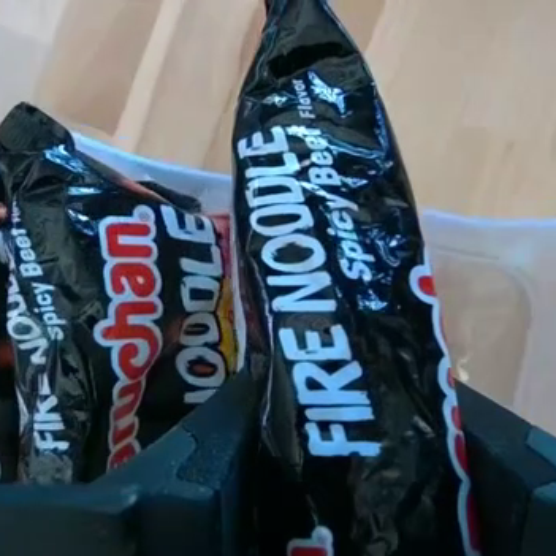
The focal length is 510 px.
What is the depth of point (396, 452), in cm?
7.0
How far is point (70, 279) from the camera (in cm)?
12.0
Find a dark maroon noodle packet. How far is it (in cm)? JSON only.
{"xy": [363, 493], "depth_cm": 6.9}
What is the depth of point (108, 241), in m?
0.12
